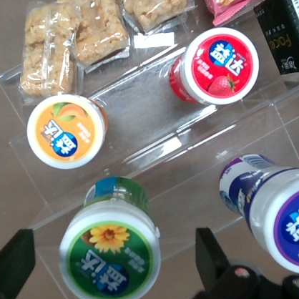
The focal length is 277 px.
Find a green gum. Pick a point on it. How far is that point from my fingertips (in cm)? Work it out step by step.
Where the fingertips would meet: at (117, 231), depth ≈ 15.5 cm
Green gum: at (110, 250), depth ≈ 14.2 cm
Forward = object depth - fingertip depth = 14.2 - 15.5 = -1.3 cm
Right of the fingertips ≈ -0.3 cm
Down from the fingertips ≈ 0.6 cm
Distance = √(forward² + right² + down²) = √((-1.3)² + (-0.3)² + 0.6²) = 1.5 cm
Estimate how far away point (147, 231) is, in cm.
14.3
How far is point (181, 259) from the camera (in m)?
0.39
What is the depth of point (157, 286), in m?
0.39
